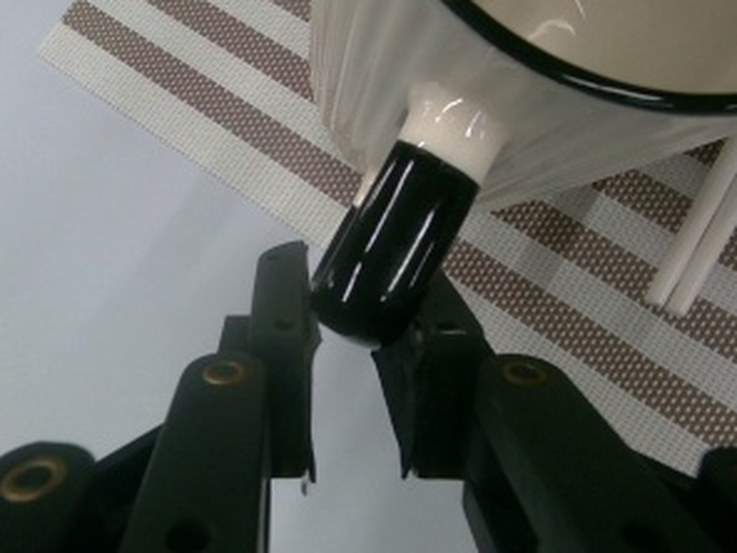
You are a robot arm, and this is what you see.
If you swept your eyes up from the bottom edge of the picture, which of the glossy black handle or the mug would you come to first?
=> the glossy black handle
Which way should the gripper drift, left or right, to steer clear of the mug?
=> left
